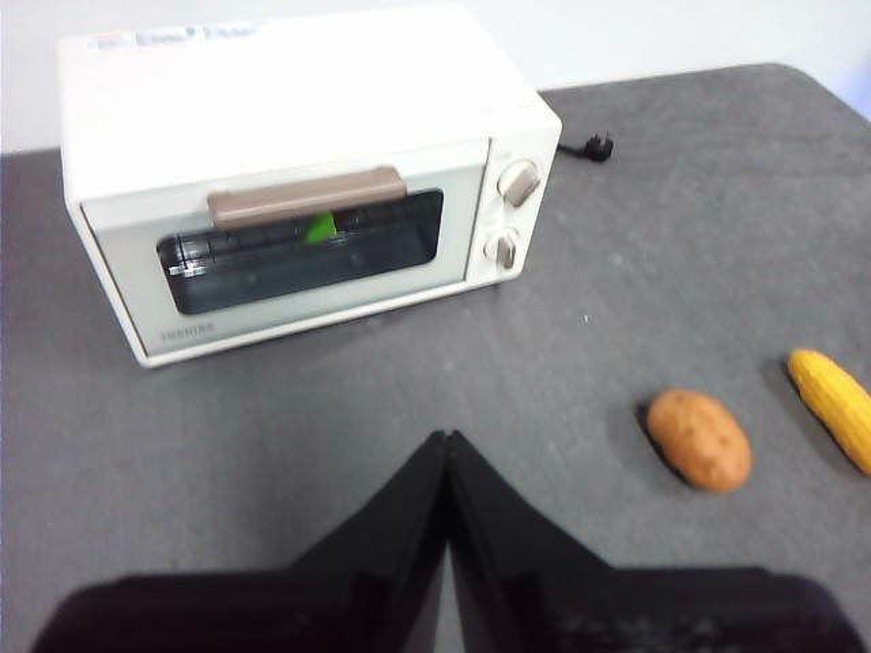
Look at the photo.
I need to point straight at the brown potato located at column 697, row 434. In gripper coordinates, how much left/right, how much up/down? The in-plane displacement from the gripper axis to the brown potato located at column 697, row 434 amounts to 20.3cm to the right and 18.7cm down.
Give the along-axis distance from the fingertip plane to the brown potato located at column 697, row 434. Along where the gripper points, the separation between its tips and the brown potato located at column 697, row 434 is 33.6cm.
